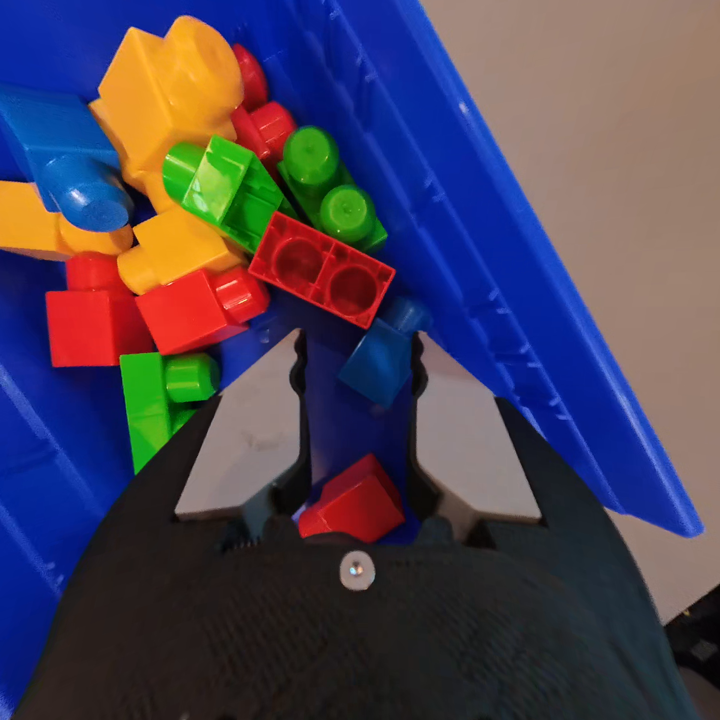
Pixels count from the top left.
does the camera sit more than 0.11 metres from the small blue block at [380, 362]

yes

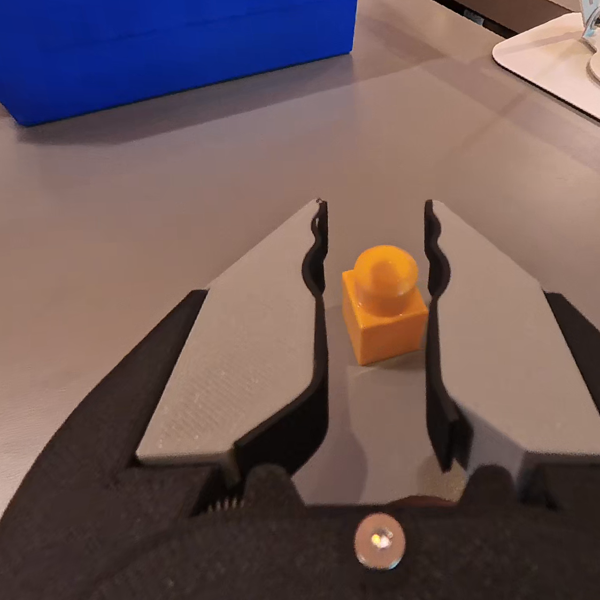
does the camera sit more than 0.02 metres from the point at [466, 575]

yes

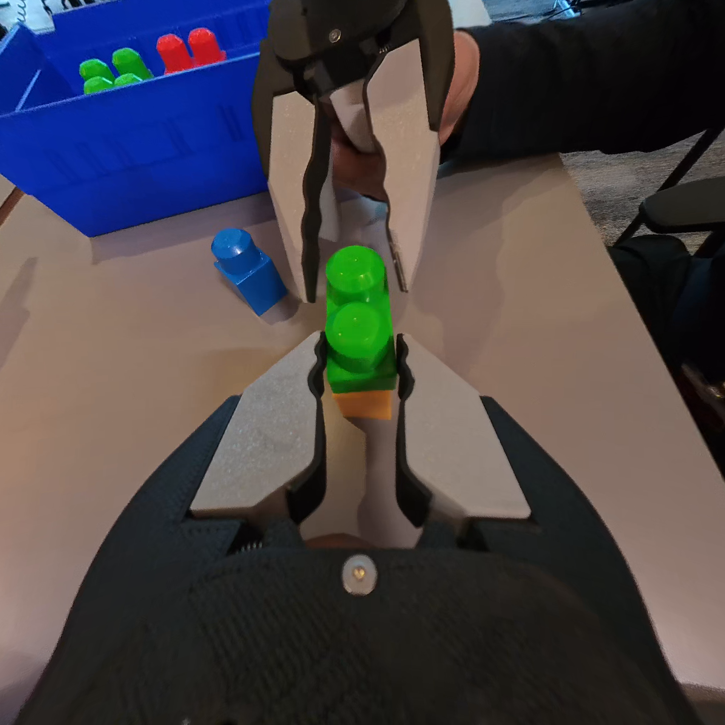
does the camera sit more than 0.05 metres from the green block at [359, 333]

yes

